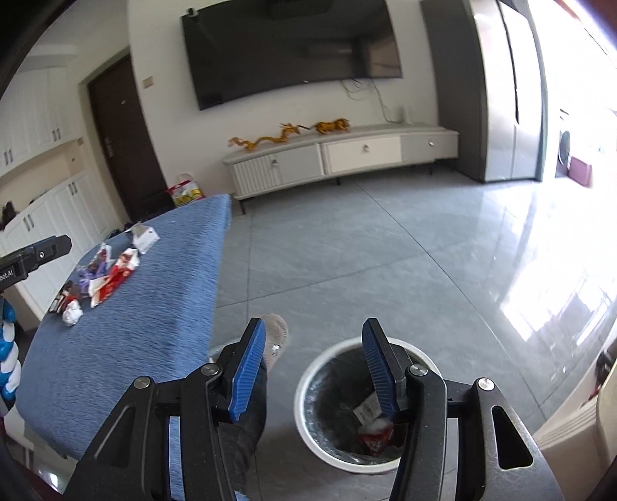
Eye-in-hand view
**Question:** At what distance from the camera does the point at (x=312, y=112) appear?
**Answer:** 1506 mm.

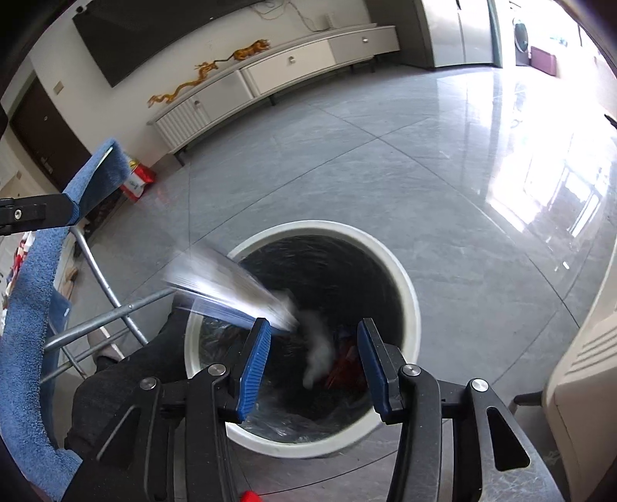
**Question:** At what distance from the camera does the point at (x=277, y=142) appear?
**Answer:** 975 mm.

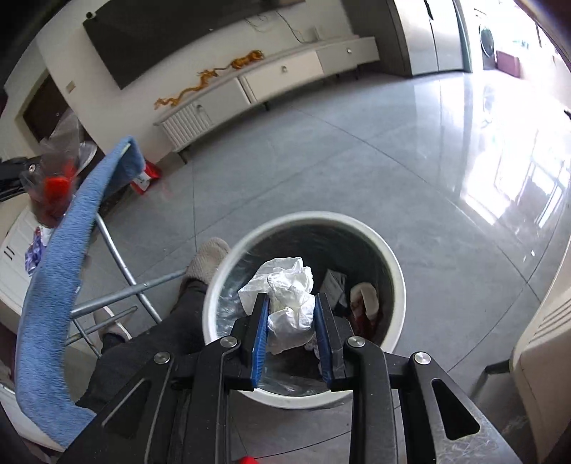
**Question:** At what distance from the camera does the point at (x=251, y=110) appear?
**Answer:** 1459 mm.

